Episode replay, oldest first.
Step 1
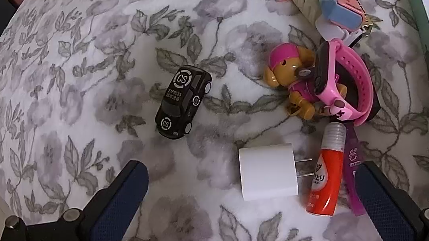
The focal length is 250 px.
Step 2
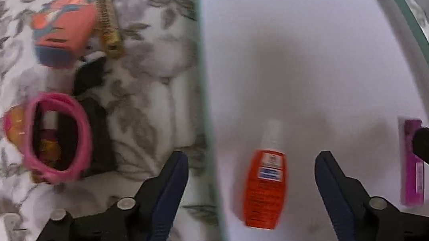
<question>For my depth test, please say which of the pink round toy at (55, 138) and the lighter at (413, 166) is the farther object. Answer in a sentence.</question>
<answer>Comparing the pink round toy at (55, 138) with the lighter at (413, 166), the object at greater depth is the lighter.</answer>
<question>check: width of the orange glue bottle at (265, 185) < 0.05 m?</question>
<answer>Yep</answer>
